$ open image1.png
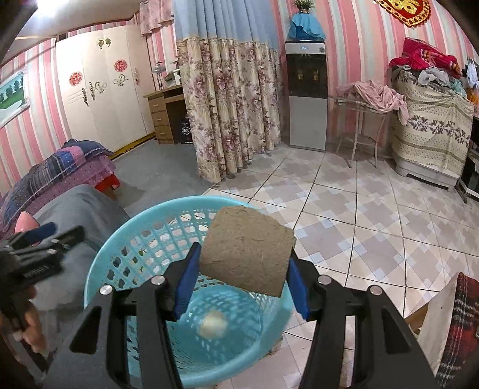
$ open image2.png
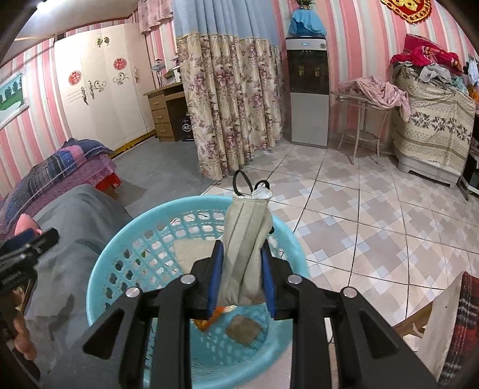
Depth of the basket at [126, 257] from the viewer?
about 22.4 centimetres
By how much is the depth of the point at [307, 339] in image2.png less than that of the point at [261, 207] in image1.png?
97.2 centimetres
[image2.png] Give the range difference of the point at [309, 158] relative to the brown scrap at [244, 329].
about 112.9 centimetres
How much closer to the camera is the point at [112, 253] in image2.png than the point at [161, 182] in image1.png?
120.3 centimetres
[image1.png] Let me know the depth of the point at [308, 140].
about 156.0 centimetres
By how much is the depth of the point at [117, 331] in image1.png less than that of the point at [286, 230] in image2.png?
14.5 centimetres
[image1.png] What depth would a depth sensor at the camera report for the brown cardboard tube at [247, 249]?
about 10.2 centimetres
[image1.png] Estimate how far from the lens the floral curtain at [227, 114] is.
about 103.6 centimetres
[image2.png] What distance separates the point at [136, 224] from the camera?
about 23.6 centimetres
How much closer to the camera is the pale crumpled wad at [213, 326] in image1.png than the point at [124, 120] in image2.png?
191.8 centimetres
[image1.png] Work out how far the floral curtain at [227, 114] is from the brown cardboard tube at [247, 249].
about 107.6 centimetres
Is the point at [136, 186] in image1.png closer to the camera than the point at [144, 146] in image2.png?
yes
